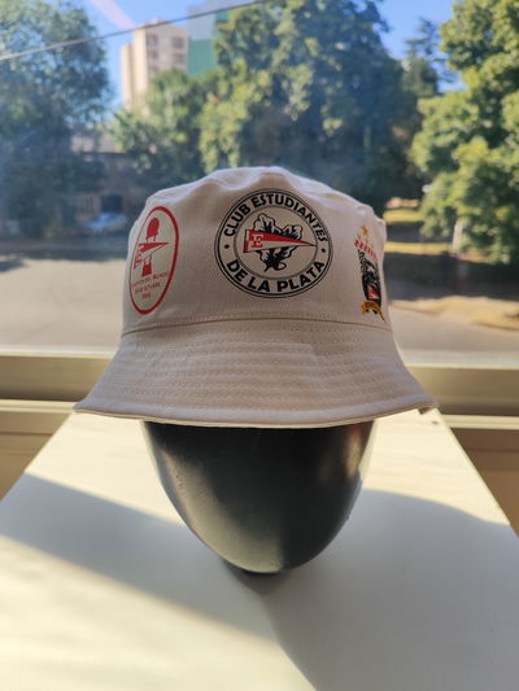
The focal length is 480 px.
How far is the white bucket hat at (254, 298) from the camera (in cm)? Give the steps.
Endpoints: (79, 402), (430, 402)
Actual span: about 24.5 cm
Span in pixels = 430 - 79 = 351 px
Depth = focal length * actual span / span in pixels = 480 * 24.5 / 351 = 33.5 cm
